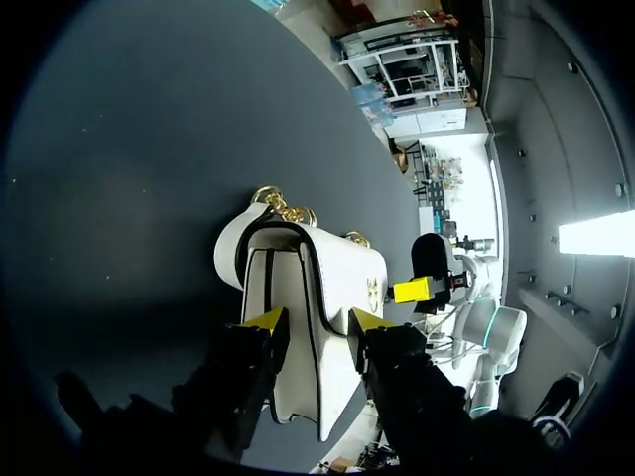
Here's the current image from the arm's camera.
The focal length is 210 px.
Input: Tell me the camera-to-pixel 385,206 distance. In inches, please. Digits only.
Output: 20.3
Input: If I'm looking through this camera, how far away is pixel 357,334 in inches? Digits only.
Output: 3.6
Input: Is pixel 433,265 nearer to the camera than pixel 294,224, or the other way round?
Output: pixel 294,224
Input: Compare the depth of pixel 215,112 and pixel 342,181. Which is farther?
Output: pixel 342,181
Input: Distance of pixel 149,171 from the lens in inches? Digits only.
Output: 3.5
